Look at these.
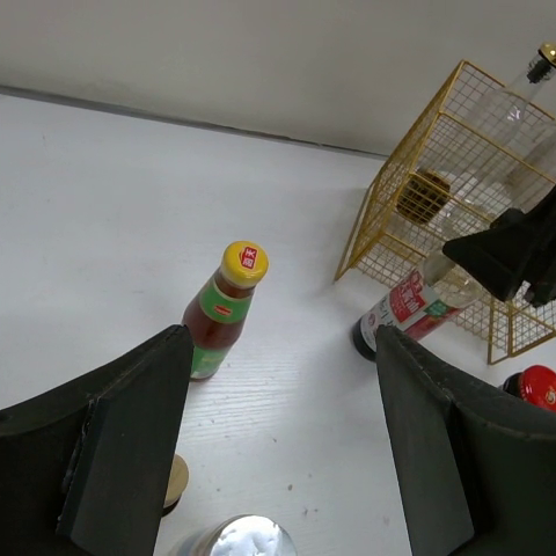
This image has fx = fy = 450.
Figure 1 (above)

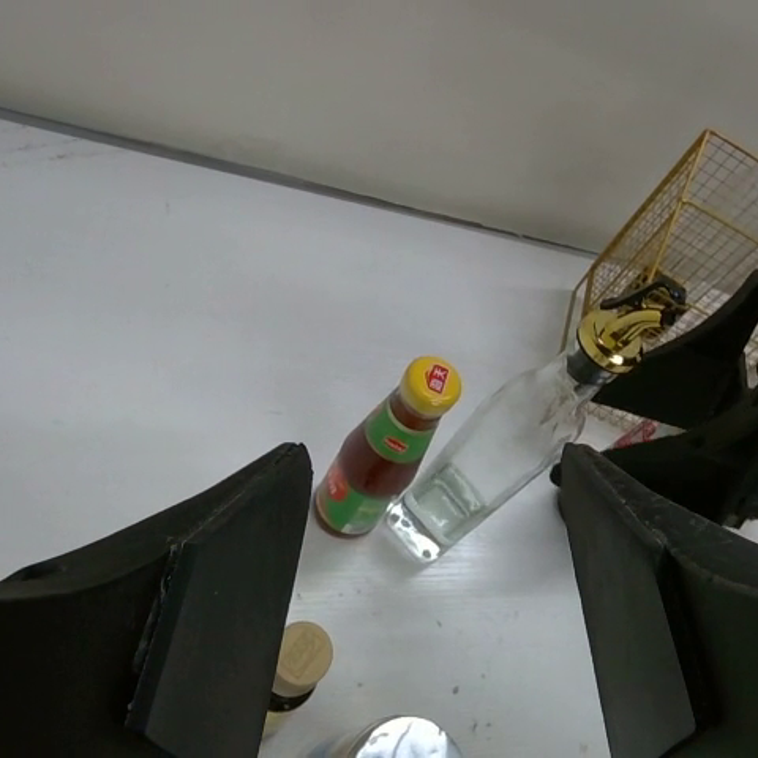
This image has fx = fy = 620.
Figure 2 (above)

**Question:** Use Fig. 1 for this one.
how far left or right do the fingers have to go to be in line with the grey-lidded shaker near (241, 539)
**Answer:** left: 2.9cm

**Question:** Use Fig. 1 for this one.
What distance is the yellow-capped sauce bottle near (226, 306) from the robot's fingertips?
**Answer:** 20.4cm

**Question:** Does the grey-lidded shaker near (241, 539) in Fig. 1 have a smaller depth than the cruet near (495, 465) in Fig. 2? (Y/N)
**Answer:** Y

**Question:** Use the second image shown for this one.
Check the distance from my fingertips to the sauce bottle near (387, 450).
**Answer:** 22.5cm

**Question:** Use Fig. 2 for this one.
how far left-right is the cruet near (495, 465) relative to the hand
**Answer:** right: 2.8cm

